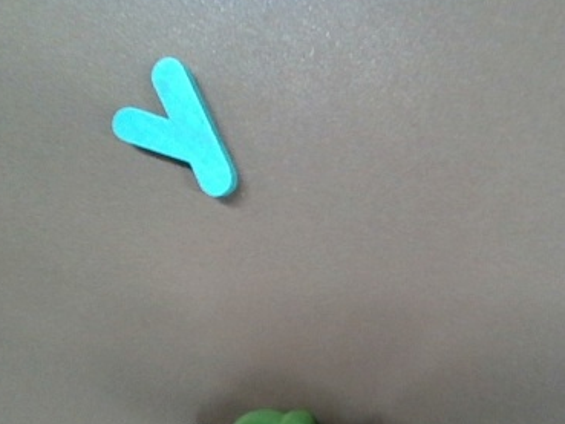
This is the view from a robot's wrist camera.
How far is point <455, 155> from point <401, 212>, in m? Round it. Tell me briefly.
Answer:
About 0.02 metres apart.
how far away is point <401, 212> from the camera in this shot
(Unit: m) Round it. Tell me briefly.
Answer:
I'd estimate 0.15 metres.
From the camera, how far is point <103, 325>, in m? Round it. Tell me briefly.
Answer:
Approximately 0.16 metres.
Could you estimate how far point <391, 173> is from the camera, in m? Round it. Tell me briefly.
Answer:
Estimated at 0.15 metres.
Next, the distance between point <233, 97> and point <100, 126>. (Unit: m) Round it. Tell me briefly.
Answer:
Just about 0.04 metres.
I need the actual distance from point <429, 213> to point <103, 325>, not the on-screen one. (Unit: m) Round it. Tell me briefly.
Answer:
Around 0.09 metres, point to point.
